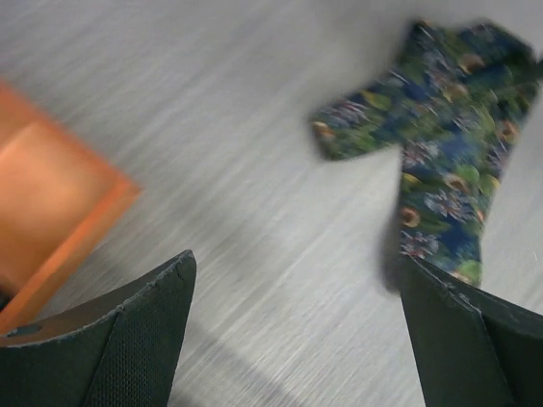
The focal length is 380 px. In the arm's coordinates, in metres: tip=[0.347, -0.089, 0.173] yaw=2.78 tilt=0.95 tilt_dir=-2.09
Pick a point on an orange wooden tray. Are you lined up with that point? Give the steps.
Orange wooden tray: pixel (63, 196)
Going straight down, the gripper lands at: (261, 248)
Gap right in the picture: about -0.141 m
Gap up in the picture: about 0.037 m
Picture right, in the arm's axes = (cos(yaw), sin(yaw)) = (cos(2.78), sin(2.78)) = (-0.935, 0.354)
Picture up, in the arm's axes = (-sin(yaw), cos(yaw)) = (-0.354, -0.935)
Move = gap right * picture right + gap up * picture up = -0.141 * (-0.935, 0.354) + 0.037 * (-0.354, -0.935) = (0.119, -0.085) m
Target = tip + move = (0.347, -0.089) + (0.119, -0.085) = (0.466, -0.174) m
Length of the move = sqrt(0.119^2 + (-0.085)^2) = 0.146 m
Lined up (within 0.02 m)? 0.146 >= 0.02, so no
